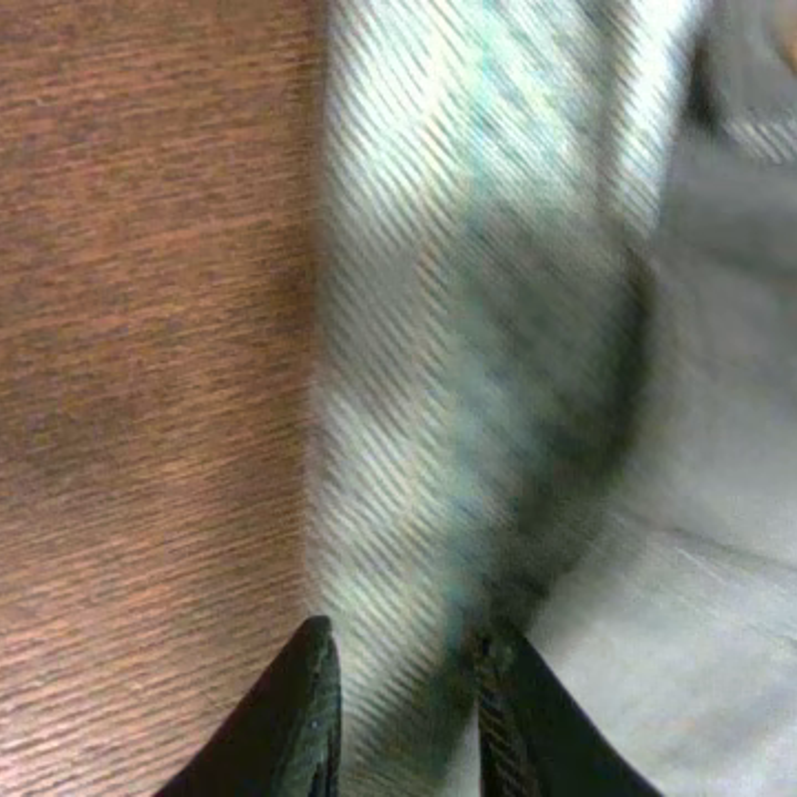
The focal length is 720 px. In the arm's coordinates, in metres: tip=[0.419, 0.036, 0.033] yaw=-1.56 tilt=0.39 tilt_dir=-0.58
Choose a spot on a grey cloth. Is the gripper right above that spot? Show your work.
Grey cloth: pixel (718, 395)
Where the gripper would land: (361, 557)
Gap right in the image ≈ 0.075 m
Gap up in the image ≈ 0.028 m
Image right, in the arm's axes = (cos(yaw), sin(yaw)) = (cos(-1.56), sin(-1.56)) = (0.011, -1.000)
Image up, in the arm's axes = (-sin(yaw), cos(yaw)) = (1.000, 0.011)
Move = gap right * image right + gap up * image up = 0.075 * (0.011, -1.000) + 0.028 * (1.000, 0.011) = (0.029, -0.075) m
Goal = tip + move = (0.419, 0.036) + (0.029, -0.075) = (0.448, -0.039) m
Distance to move = sqrt(0.029^2 + (-0.075)^2) = 0.080 m
Lined up (within 0.02 m)? 0.080 >= 0.02, so no
